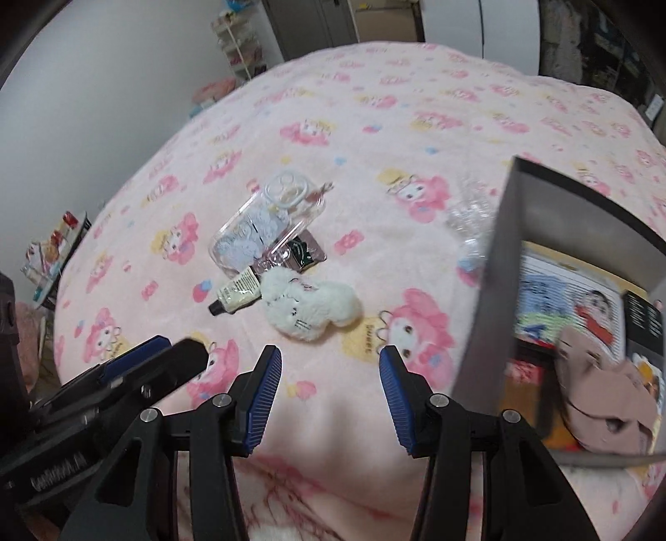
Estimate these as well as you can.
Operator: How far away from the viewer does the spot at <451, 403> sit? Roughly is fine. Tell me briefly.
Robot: Estimated at 71 mm.
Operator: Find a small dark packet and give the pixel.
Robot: <304, 250>
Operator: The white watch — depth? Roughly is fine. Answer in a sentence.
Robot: I don't see a white watch.
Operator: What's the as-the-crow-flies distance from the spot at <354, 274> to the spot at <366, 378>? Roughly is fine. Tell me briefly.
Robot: About 104 mm, straight-line.
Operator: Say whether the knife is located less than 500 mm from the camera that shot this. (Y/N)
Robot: I'd need a view that shows the knife, and this one doesn't.
